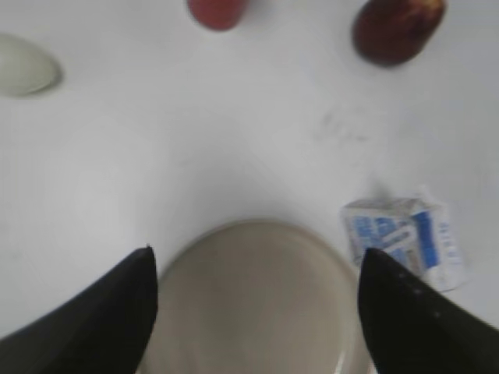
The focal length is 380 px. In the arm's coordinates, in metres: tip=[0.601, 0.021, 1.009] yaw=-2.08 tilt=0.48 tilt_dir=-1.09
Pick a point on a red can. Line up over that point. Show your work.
Red can: at (219, 15)
Going straight down, the gripper lands at: (181, 216)
Error right in the picture ≈ 0.027 m
Error up in the picture ≈ 0.175 m
Picture right, in the arm's axes = (cos(yaw), sin(yaw)) = (cos(-2.08), sin(-2.08)) = (-0.487, -0.873)
Picture up, in the arm's axes = (-sin(yaw), cos(yaw)) = (0.873, -0.487)
Move = error right · picture right + error up · picture up = 0.027 · (-0.487, -0.873) + 0.175 · (0.873, -0.487) = (0.140, -0.109) m
Goal = tip + move = (0.601, 0.021) + (0.140, -0.109) = (0.741, -0.088) m
Distance to move = √(0.140² + (-0.109)²) = 0.177 m
Already lined up (within 0.02 m)? 0.177 ≥ 0.02, so no
